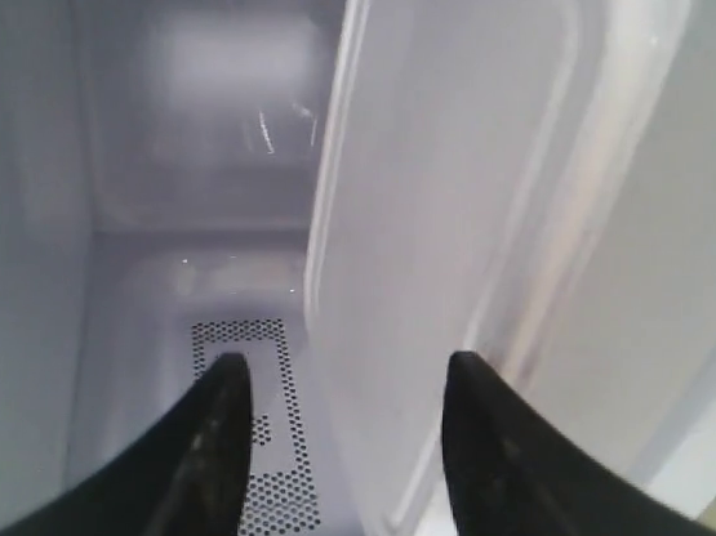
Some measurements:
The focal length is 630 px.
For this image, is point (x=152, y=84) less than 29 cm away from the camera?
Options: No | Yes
No
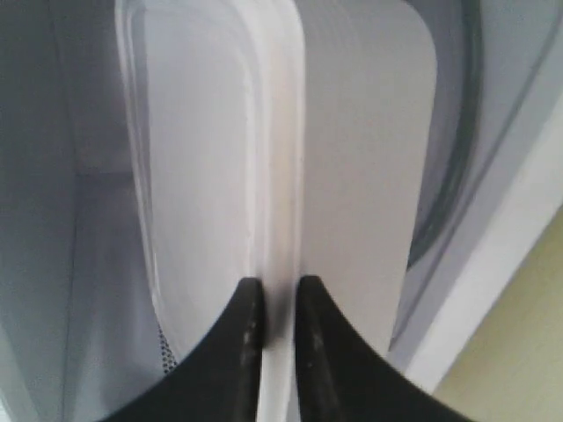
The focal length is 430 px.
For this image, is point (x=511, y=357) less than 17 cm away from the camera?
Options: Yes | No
No
